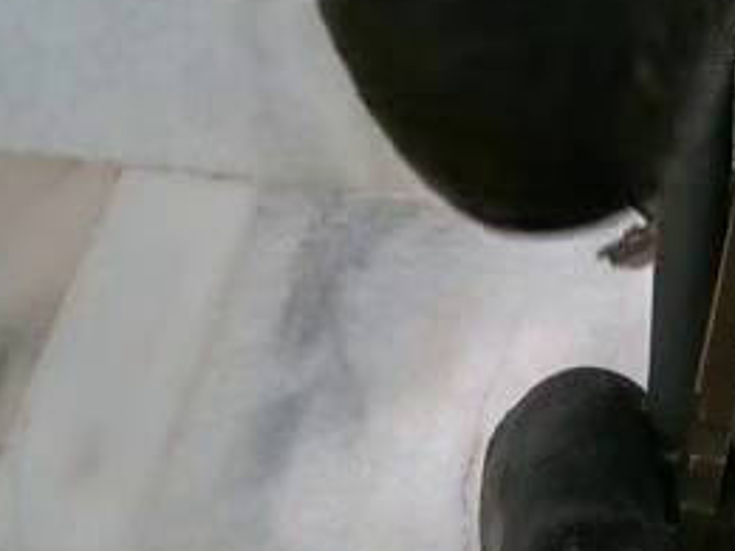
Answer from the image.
(1) How far does the camera sit from the point at column 120, row 168 in cm?
Solution: 93.3
(2) How far does the camera sit from the point at column 349, row 185 in cm?
Solution: 88.4
(3) How far does the camera sit from the point at column 86, row 493 in cm?
Solution: 85.9
(4) How far does the camera sit from the point at column 422, row 484 in cm?
Solution: 80.0
(5) How far does the camera sit from the point at column 250, row 213 in cm?
Solution: 89.6
(6) How far does the camera sit from the point at column 1, row 512 in cm?
Solution: 87.2
